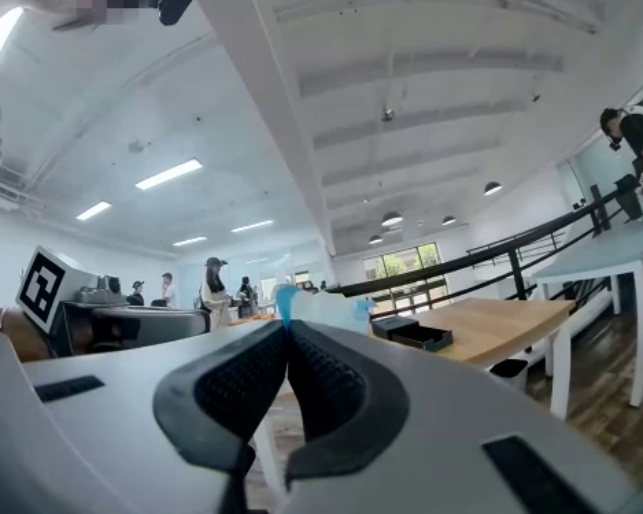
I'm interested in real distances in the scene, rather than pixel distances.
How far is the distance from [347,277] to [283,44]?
7.484 meters

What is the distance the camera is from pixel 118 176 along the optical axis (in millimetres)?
2861

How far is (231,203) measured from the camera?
5.531m

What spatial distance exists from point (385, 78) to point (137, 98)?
11.651 ft

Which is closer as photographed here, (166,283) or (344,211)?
(166,283)

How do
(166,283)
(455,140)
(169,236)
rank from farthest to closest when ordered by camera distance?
(169,236) → (455,140) → (166,283)

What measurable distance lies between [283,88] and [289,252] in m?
5.923

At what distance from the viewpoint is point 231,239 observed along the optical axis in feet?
21.568

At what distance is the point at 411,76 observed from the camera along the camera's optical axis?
2290 mm

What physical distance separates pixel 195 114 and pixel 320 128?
224.3 cm

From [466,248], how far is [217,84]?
896.2 centimetres

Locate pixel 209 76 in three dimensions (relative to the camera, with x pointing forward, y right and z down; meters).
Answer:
(1.760, -1.374, -2.275)

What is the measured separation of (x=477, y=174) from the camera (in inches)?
243.73

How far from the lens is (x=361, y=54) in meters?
1.994

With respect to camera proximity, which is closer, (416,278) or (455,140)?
(416,278)

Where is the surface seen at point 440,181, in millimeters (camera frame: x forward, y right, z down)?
(6319, 4070, -2361)

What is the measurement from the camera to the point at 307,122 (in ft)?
10.508

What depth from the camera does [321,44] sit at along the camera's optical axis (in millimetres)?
1749

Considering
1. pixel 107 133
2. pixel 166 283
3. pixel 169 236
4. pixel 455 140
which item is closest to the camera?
pixel 107 133

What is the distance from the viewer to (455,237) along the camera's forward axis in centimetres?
749.8

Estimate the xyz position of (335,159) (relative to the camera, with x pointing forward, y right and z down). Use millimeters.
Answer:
(4591, 376, -2289)

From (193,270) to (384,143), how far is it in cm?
689.8

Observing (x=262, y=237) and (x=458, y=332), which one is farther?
(x=262, y=237)
